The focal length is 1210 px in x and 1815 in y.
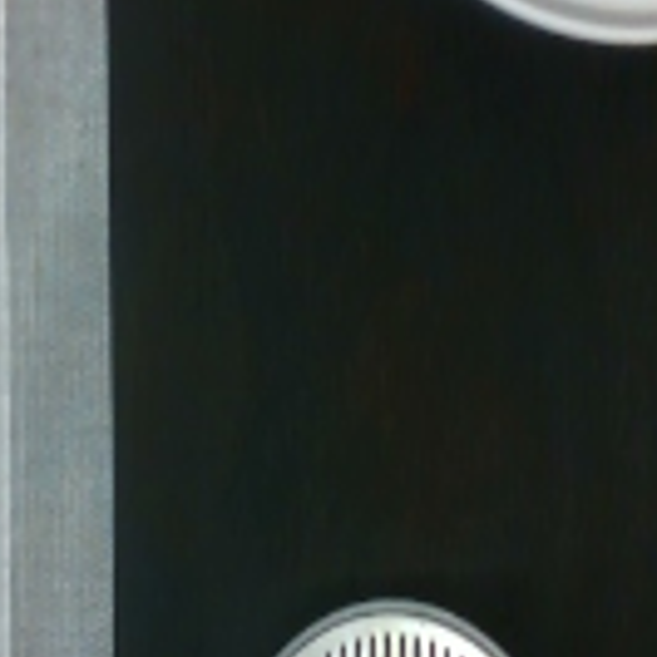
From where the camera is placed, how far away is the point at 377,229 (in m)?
0.503

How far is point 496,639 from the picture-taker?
49.2 cm

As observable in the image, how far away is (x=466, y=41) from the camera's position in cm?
51.2

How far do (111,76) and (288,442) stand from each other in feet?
0.411

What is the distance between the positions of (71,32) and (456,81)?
16.1 centimetres

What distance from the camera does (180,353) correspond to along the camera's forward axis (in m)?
0.493

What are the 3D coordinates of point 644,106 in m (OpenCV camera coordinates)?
(0.130, -0.061, 0.514)

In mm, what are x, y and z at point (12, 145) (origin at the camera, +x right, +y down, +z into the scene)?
(-130, -50, 496)

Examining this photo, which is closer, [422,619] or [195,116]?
[422,619]

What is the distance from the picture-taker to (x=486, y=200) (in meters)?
0.507

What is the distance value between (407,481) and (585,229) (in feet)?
0.333

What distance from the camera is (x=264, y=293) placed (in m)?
0.498

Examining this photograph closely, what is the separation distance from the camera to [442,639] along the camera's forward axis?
1.536ft

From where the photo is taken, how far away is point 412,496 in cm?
49.5

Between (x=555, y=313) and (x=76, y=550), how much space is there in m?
0.206

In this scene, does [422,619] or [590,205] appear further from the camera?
[590,205]

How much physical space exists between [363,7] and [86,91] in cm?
11.7

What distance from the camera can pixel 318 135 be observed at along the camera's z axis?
504 mm

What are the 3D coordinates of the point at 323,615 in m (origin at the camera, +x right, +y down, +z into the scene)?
(-0.002, 0.077, 0.488)

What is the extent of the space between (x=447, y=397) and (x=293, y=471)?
0.217ft
